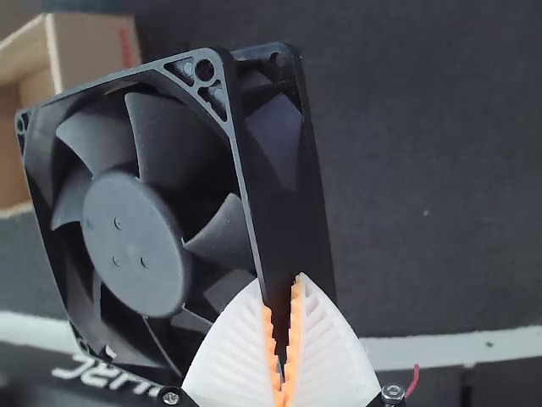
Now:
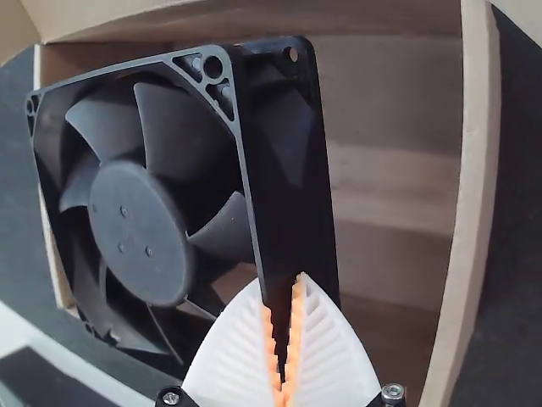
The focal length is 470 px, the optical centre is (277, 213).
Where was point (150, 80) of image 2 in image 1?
moved
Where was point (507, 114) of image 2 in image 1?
[146, 52]
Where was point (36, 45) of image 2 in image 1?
out of view
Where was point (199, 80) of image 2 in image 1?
moved
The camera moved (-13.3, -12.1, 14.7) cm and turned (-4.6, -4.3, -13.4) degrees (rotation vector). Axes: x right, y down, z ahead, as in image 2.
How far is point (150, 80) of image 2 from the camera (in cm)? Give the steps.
Match in image 1: it moved, so can't triangulate
Depth ≈ 13.4 cm
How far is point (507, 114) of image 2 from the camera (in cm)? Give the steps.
Match in image 1: (146, 52)
Lens distortion: too large to triangulate
Depth ≈ 16.3 cm
